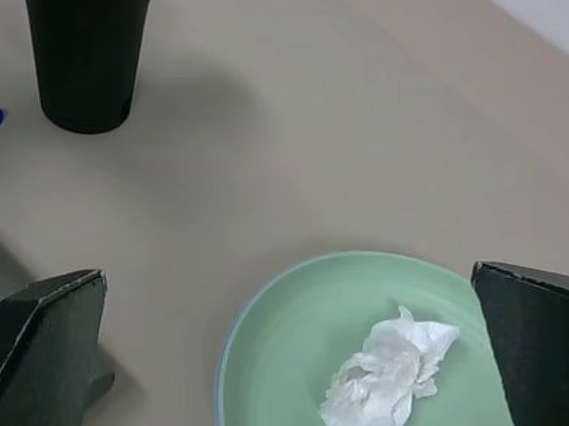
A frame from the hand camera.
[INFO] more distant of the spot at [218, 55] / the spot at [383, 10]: The spot at [383, 10].
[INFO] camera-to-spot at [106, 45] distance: 309 mm.
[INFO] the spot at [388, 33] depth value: 545 mm.
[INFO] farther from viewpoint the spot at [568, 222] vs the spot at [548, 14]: The spot at [548, 14].
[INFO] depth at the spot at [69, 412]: 82 mm.
